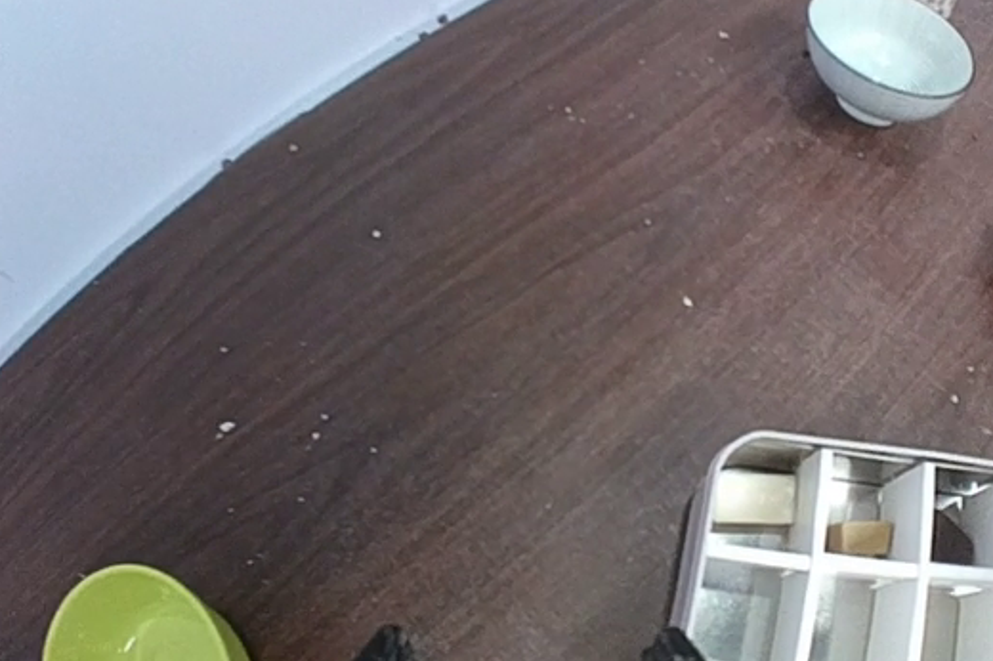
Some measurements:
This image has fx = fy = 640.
If this photo were flipped horizontally, which side would the white bowl at (x=894, y=62) be on, right or left?

Left.

Which image half, left or right, should the arm drop a lid in so it is on the other side from the part of the tray at (x=864, y=660)?

Left.

Hit the tray at (x=864, y=660) from its right side, as seen in the image: would it move toward the picture's middle?

Yes.

